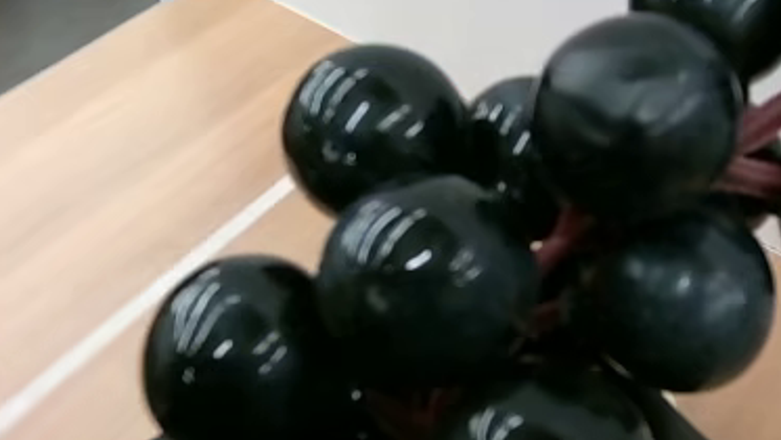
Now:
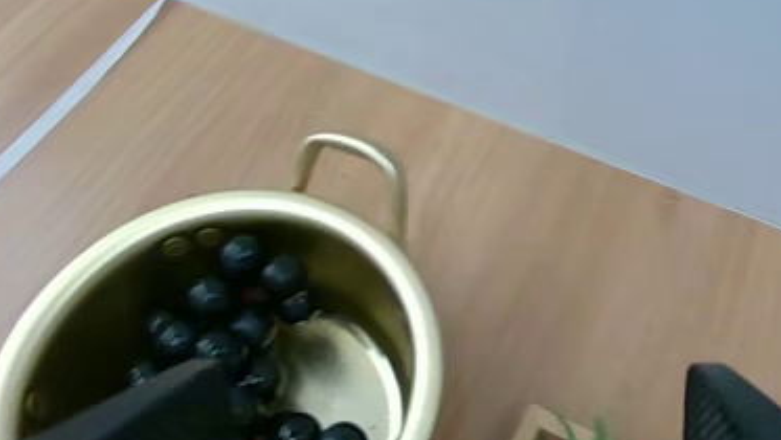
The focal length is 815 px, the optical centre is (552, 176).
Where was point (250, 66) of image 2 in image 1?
hidden
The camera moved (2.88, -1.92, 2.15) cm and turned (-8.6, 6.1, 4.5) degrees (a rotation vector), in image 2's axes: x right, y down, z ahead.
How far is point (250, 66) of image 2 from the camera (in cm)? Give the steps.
Same point in image 1: hidden, so can't triangulate
Depth by eye ≈ 47.0 cm
